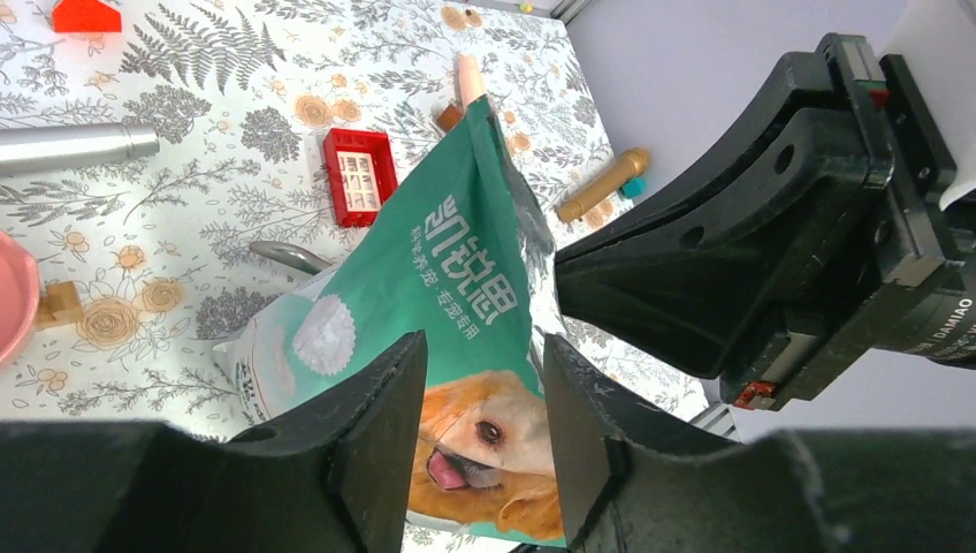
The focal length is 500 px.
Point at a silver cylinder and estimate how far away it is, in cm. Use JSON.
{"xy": [45, 149], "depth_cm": 37.2}
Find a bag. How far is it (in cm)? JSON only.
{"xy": [445, 273], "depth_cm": 21.6}
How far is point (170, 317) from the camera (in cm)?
41.3
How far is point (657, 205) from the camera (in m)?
0.166
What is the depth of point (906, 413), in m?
0.646
